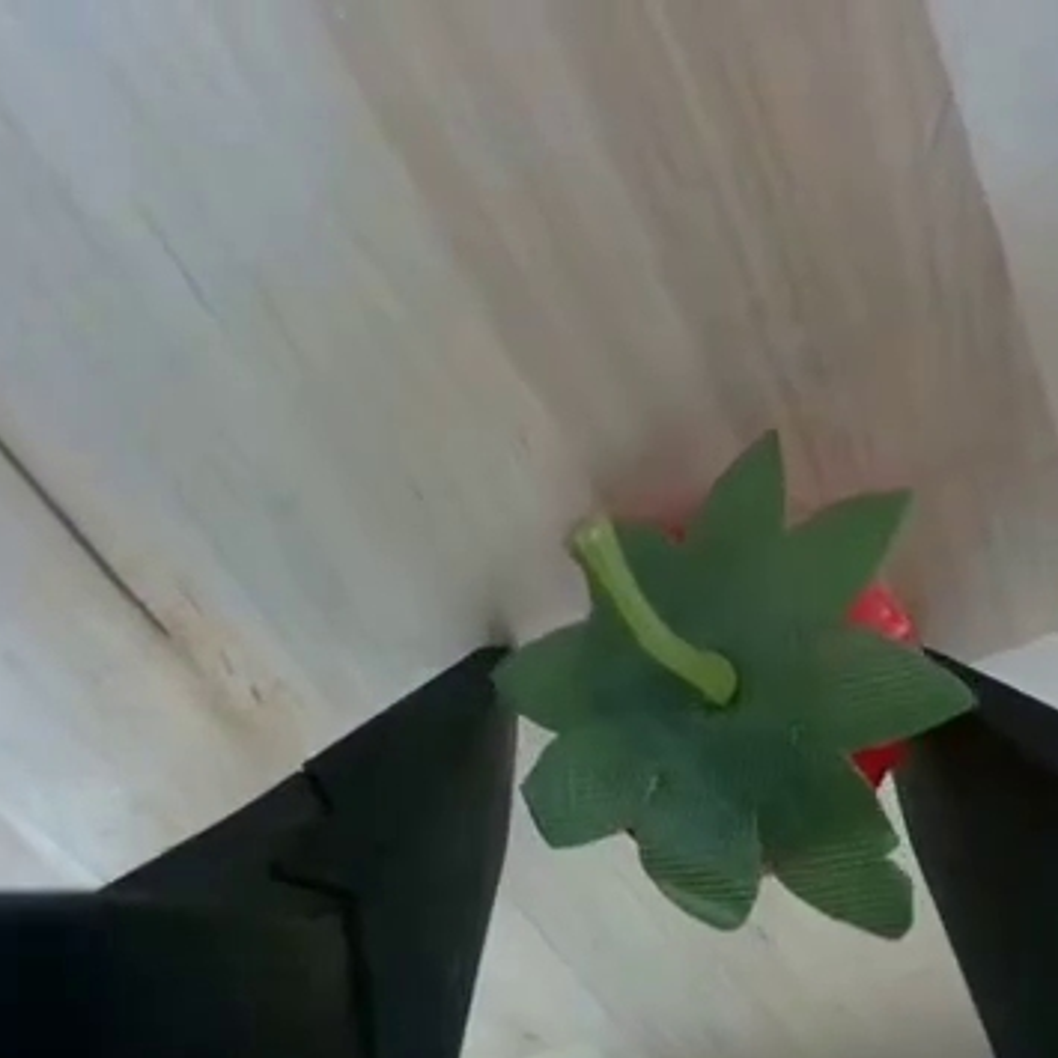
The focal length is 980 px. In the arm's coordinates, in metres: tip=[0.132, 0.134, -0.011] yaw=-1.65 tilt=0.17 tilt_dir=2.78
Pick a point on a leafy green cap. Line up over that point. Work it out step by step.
Leafy green cap: pixel (579, 716)
Where the gripper would land: (723, 696)
Gap right in the picture ≈ -0.014 m
Gap up in the picture ≈ 0.012 m, after correcting for the viewing angle (in raw pixels, the point is below the landing spot)
Picture right, in the arm's axes = (cos(yaw), sin(yaw)) = (cos(-1.65), sin(-1.65)) = (-0.079, -0.997)
Picture up, in the arm's axes = (-sin(yaw), cos(yaw)) = (0.997, -0.079)
Move = gap right × picture right + gap up × picture up = -0.014 × (-0.079, -0.997) + 0.012 × (0.997, -0.079) = (0.013, 0.013) m
Target = tip + move = (0.132, 0.134) + (0.013, 0.013) = (0.145, 0.147) m
Length of the move = √(0.013² + 0.013²) = 0.018 m
Lined up already (within 0.02 m)? 0.018 < 0.02, so yes
